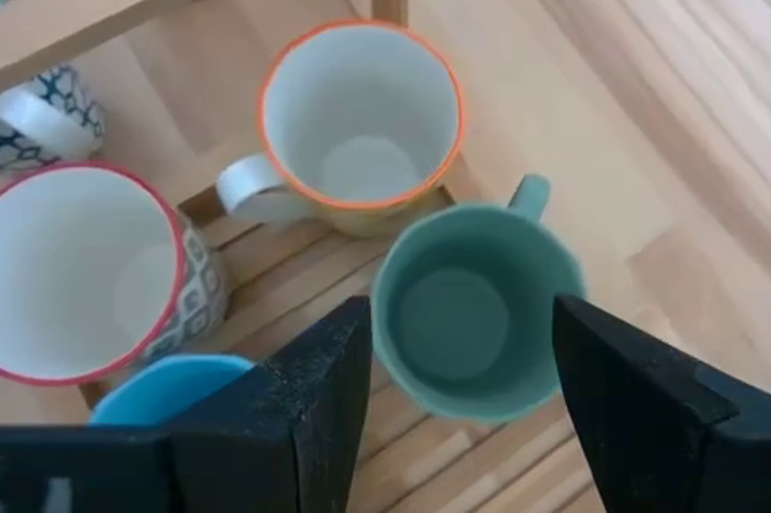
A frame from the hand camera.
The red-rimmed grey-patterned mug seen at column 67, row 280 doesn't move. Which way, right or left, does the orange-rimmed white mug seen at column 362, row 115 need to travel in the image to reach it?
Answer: left
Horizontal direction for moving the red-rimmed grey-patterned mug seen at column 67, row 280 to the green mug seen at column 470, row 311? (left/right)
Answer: right
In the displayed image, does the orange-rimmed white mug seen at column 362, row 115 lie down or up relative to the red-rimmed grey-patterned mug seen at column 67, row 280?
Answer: up
